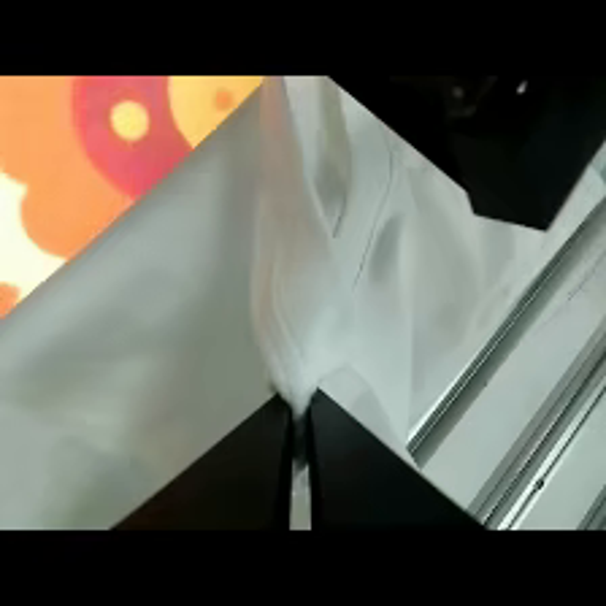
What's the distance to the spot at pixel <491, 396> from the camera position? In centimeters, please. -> about 42.5 cm
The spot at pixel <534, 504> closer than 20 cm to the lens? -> no
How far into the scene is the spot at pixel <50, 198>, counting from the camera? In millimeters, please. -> about 247 mm
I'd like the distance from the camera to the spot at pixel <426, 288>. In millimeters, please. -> about 368 mm
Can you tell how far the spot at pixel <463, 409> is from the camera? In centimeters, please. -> about 41.2 cm
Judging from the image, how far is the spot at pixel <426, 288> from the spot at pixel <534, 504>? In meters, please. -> about 0.197 m
